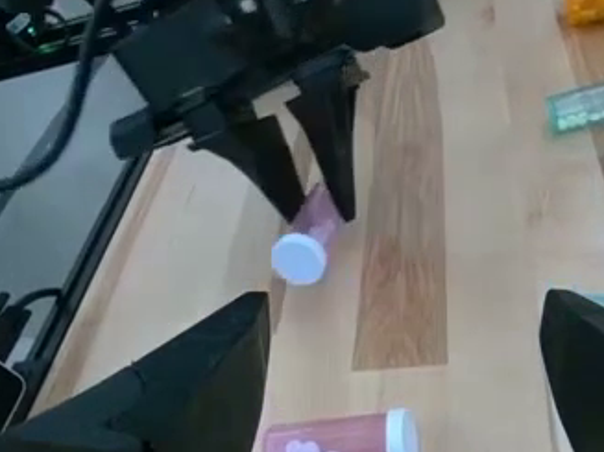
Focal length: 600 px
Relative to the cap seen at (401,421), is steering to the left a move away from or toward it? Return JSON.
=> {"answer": "away from"}
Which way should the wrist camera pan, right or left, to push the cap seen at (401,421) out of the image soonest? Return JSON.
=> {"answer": "left"}
